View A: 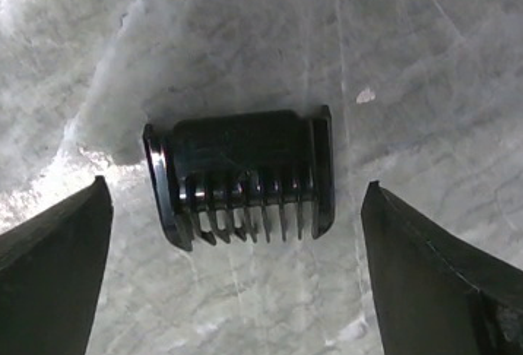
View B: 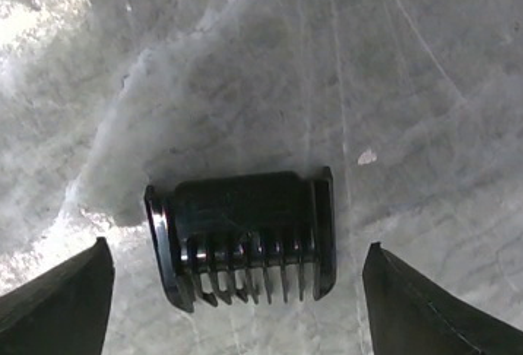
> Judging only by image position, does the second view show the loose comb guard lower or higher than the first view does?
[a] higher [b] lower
[b] lower
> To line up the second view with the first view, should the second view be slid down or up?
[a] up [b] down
[a] up
